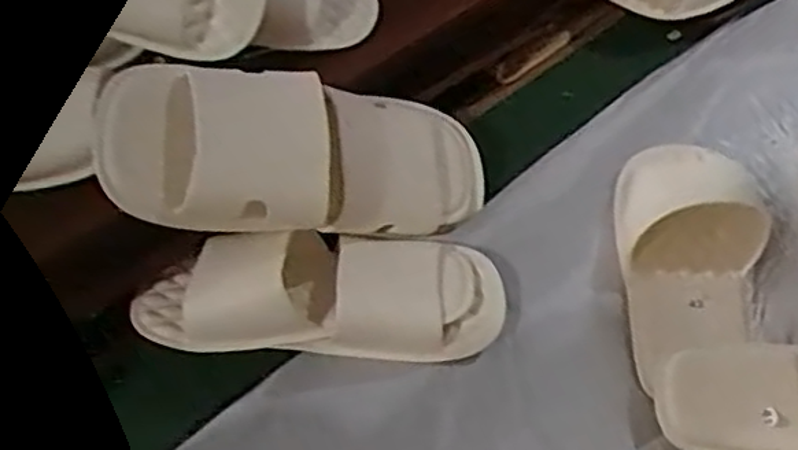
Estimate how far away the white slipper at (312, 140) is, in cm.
61.0
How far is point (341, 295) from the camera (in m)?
0.572
